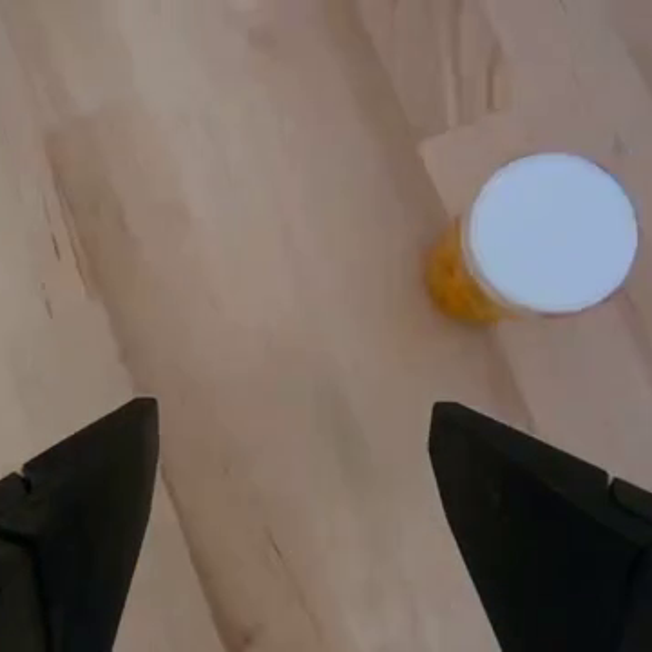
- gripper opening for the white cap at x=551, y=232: 2 inches.
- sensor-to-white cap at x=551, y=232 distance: 7 inches.
